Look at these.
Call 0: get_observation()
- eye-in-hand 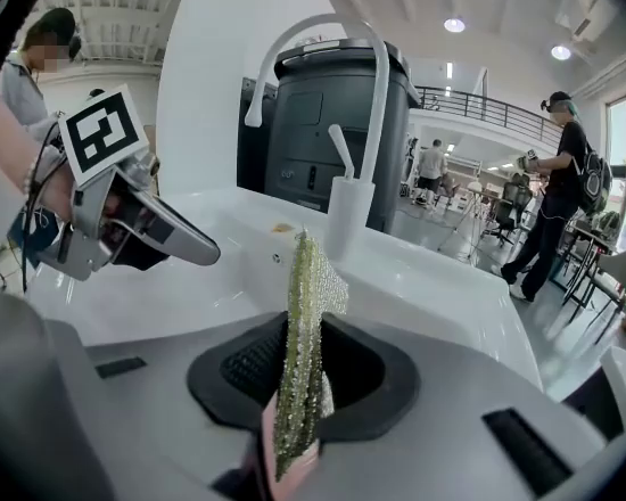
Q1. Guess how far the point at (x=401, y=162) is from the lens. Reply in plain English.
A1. Roughly 20.3 in.

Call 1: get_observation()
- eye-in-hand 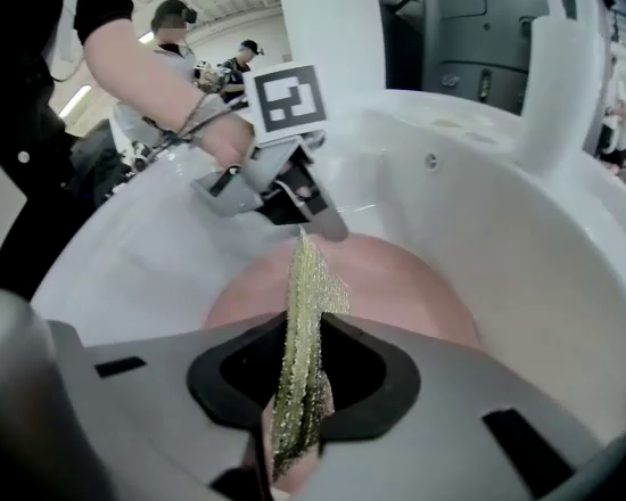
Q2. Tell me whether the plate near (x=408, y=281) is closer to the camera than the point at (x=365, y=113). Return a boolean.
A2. True

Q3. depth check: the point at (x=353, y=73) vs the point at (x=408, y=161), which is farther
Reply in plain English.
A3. It would be the point at (x=353, y=73).

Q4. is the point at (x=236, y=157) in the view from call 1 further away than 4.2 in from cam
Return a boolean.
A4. True

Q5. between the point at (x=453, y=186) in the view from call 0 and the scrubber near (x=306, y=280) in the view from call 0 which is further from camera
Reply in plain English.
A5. It would be the point at (x=453, y=186) in the view from call 0.

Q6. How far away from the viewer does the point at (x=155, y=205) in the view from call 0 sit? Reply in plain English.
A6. It's 4.3 in away.

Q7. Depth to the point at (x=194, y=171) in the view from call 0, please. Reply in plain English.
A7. Maybe 16.5 in.

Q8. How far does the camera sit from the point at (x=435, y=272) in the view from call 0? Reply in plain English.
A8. Around 8.8 in.

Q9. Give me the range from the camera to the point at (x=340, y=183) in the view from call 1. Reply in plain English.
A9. Maybe 10.5 in.

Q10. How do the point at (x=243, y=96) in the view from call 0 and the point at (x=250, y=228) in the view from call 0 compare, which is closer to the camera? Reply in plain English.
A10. The point at (x=250, y=228) in the view from call 0 is closer to the camera.

